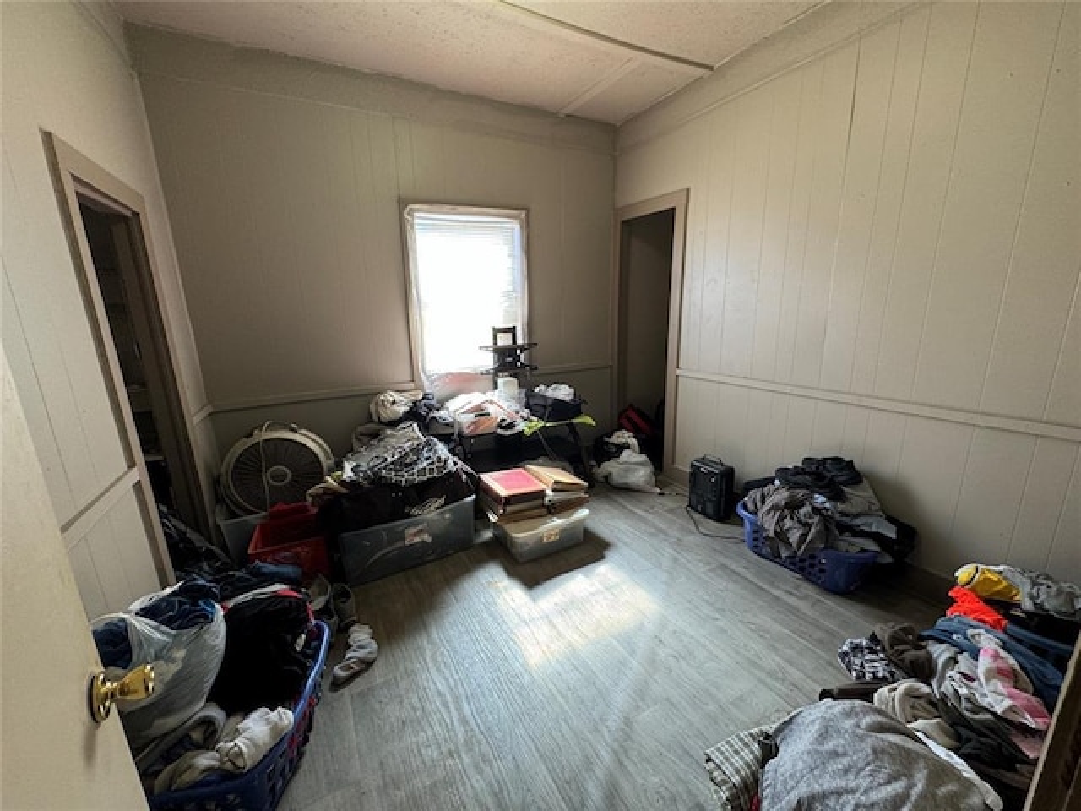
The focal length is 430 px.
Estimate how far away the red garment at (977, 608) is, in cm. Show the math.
Endpoints: (948, 606), (1007, 623)
Real size ≈ 22.4 cm
Apparent size = sqrt((1007 - 948)^2 + (623 - 606)^2) = 61 px
Distance from the camera = focal length * real size / apparent size = 430 * 22.4 / 61 = 157.9 cm
